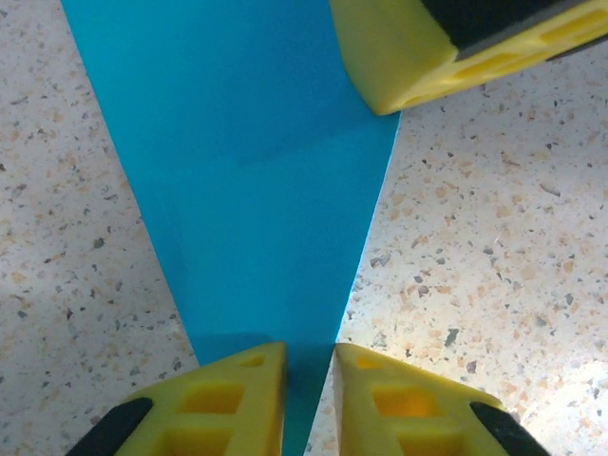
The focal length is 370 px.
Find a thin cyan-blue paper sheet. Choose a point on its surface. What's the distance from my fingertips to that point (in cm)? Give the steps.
Where the fingertips would meet: at (308, 363), depth ≈ 9.3 cm
Thin cyan-blue paper sheet: at (254, 154), depth ≈ 11.8 cm
Forward = object depth - fingertip depth = 11.8 - 9.3 = 2.5 cm
Right of the fingertips ≈ -1.7 cm
Down from the fingertips ≈ -5.7 cm
Distance = sqrt(forward^2 + right^2 + down^2) = sqrt(2.5^2 + (-1.7)^2 + (-5.7)^2) = 6.5 cm
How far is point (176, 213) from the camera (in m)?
0.116
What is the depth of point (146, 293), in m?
0.112
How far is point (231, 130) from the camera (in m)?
0.120
